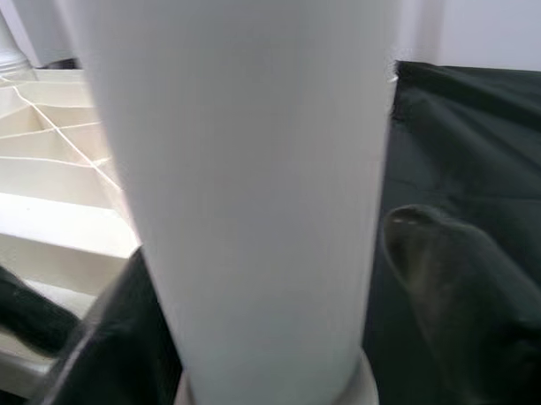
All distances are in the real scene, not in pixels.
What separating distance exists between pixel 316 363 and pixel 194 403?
2.5cm

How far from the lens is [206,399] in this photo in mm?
66

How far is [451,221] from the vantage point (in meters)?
0.076

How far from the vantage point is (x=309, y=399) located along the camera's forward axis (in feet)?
0.215

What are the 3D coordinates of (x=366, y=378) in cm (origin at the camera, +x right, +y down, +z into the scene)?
(1.9, 3.5, 7.1)

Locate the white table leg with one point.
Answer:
(245, 168)

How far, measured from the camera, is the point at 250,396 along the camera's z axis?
64mm

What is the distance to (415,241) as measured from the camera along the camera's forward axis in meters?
0.081

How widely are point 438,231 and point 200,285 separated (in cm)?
5.1

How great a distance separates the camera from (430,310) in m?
0.072

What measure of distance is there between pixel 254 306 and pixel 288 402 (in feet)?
0.074

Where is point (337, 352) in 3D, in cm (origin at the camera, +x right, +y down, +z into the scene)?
(1.2, 2.6, 6.3)

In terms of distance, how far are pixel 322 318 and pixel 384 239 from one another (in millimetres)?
43

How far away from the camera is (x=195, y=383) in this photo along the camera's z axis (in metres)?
0.065

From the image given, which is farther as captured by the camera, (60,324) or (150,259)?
(60,324)

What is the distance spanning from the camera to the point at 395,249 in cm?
8.9
